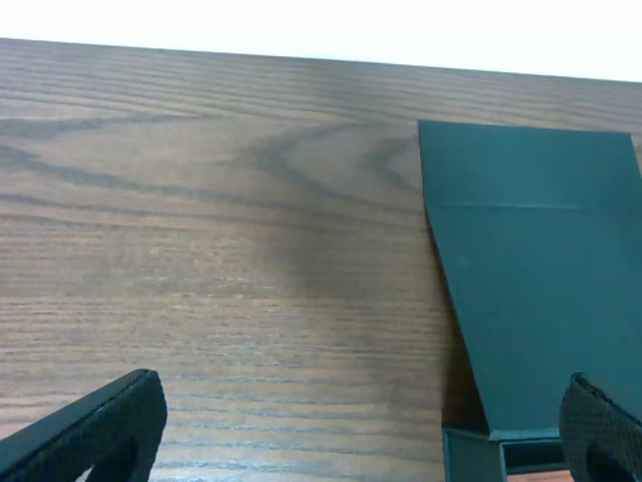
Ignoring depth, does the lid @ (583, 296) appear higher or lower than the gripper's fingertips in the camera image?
Higher
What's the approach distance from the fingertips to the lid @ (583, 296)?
17.6 centimeters
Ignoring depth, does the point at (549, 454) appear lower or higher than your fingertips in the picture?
Lower
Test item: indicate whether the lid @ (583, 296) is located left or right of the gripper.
Right
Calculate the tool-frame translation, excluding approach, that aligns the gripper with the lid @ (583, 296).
Right by 15.2 centimeters / down by 9.0 centimeters
